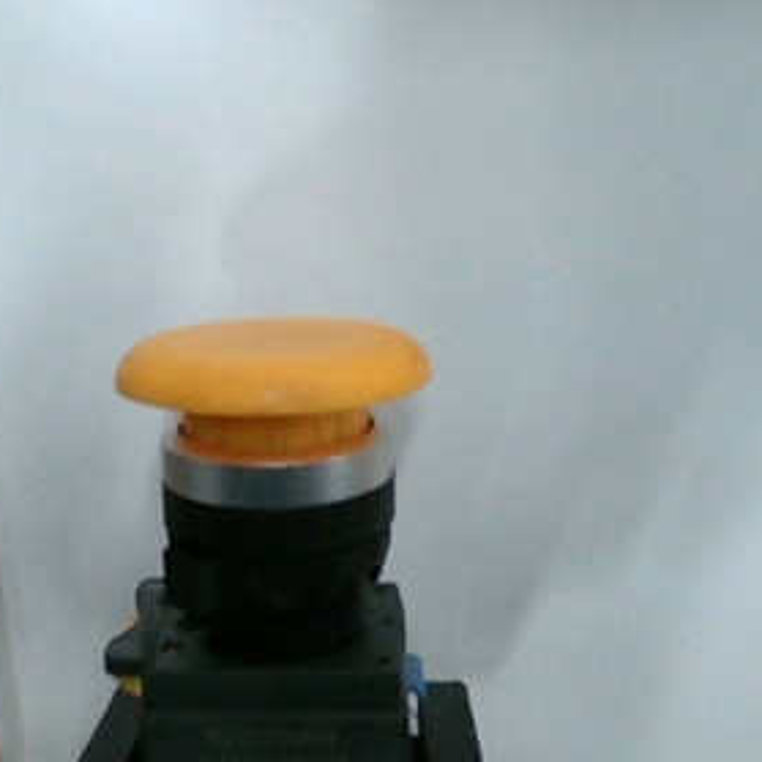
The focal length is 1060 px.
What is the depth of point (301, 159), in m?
0.180
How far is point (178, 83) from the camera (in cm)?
17.8
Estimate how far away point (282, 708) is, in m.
0.125
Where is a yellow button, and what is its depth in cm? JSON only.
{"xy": [263, 389], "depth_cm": 12.2}
